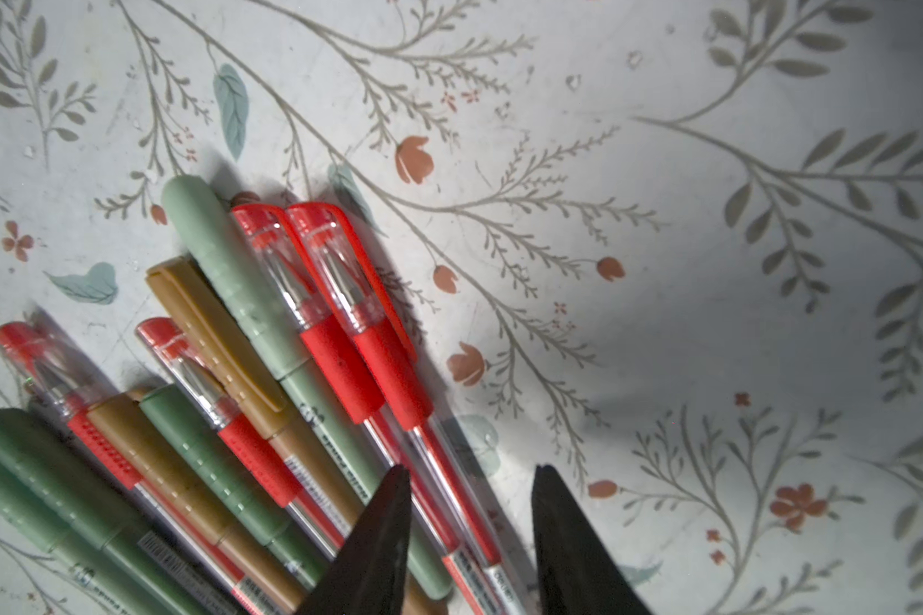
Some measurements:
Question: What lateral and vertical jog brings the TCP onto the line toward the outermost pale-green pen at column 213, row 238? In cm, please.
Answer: 7.3 left and 5.1 up

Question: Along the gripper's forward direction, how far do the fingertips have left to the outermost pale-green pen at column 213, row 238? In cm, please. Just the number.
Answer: 3.2

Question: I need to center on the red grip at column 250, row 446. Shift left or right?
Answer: left

